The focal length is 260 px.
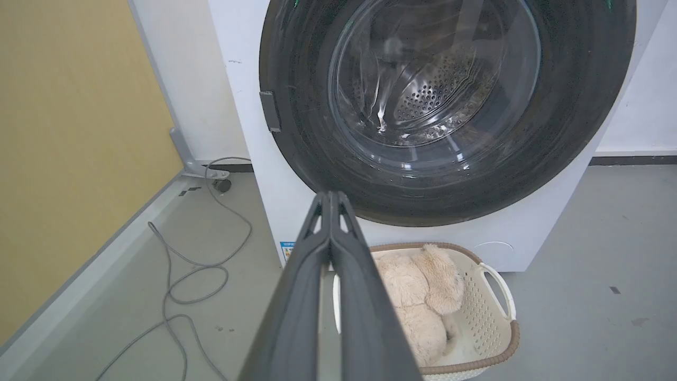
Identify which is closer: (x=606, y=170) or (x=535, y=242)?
(x=535, y=242)

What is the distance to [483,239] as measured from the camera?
0.572 meters

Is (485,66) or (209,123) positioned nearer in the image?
(485,66)

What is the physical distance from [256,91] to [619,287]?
37.53 inches

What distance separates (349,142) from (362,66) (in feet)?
0.423

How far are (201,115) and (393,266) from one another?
3.141 feet

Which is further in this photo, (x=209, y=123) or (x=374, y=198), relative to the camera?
(x=209, y=123)

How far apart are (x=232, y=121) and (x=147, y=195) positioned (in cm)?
41.6

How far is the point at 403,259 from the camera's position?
535 mm

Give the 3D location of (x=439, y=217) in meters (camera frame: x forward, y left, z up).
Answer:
(0.479, -0.190, -0.062)

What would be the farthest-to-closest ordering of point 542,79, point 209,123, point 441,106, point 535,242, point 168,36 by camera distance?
point 209,123, point 168,36, point 535,242, point 441,106, point 542,79

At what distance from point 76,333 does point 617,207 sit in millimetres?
1658

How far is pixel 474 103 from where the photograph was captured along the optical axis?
44.0 cm

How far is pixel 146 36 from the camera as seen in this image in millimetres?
875

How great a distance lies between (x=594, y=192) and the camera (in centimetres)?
89.3

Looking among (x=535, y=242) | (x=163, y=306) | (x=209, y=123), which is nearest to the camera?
(x=535, y=242)

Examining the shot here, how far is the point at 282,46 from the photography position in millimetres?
349

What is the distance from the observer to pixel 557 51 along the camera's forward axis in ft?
1.068

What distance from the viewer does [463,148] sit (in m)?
0.470

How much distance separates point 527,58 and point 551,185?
0.820 feet

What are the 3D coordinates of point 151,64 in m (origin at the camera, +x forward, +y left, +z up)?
(0.903, 0.658, 0.425)

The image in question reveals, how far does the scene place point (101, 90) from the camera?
73.6cm

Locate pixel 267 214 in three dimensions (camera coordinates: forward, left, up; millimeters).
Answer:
(571, 150, -66)
